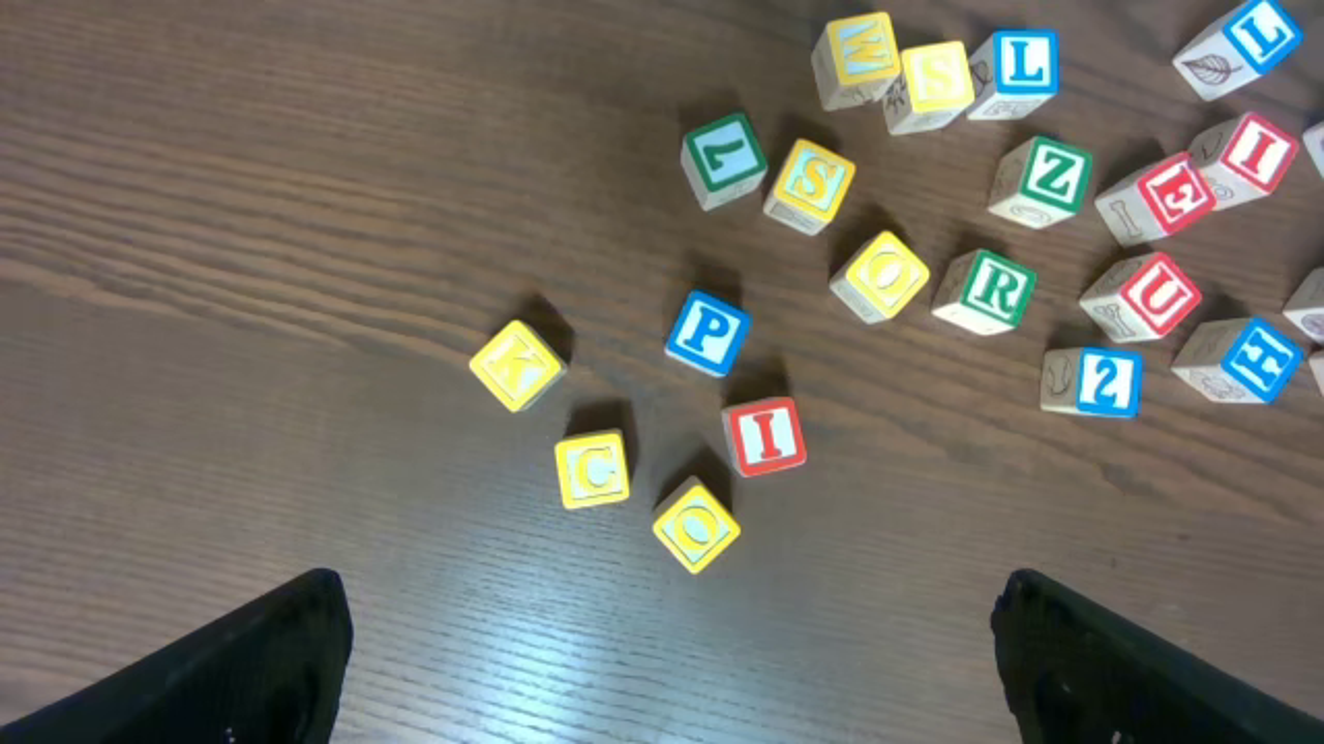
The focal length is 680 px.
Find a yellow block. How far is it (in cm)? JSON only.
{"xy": [590, 455], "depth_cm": 29.6}
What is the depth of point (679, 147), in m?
0.332
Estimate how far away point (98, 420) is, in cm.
31.9
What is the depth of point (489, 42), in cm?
33.0
